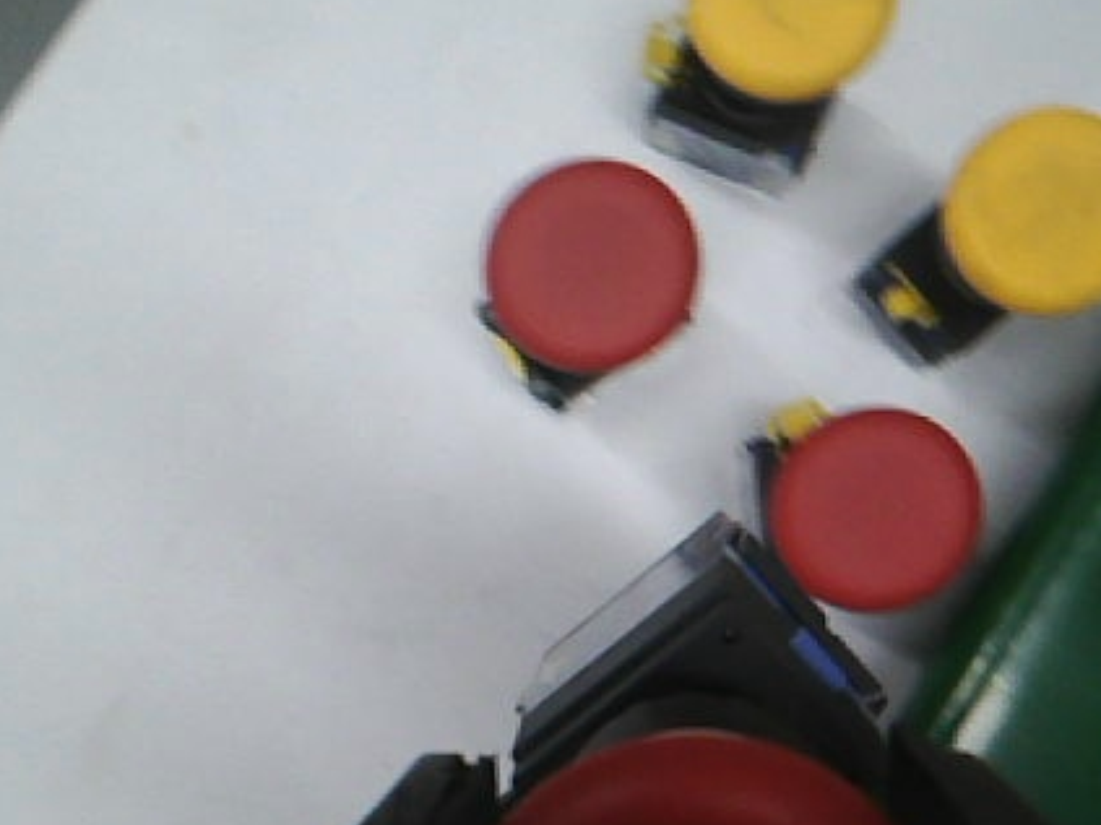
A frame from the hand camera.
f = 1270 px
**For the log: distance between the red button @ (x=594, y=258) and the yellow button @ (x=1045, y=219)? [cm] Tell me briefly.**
The straight-line distance between the red button @ (x=594, y=258) and the yellow button @ (x=1045, y=219) is 8.0 cm.

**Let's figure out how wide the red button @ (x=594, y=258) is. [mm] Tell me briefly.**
To grasp the red button @ (x=594, y=258), the gripper must open about 38 mm.

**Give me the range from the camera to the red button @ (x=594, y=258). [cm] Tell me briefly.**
The red button @ (x=594, y=258) sits 22.2 cm from the camera.

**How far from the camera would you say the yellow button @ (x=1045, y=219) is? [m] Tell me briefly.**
In this image, the depth of the yellow button @ (x=1045, y=219) is roughly 0.228 m.

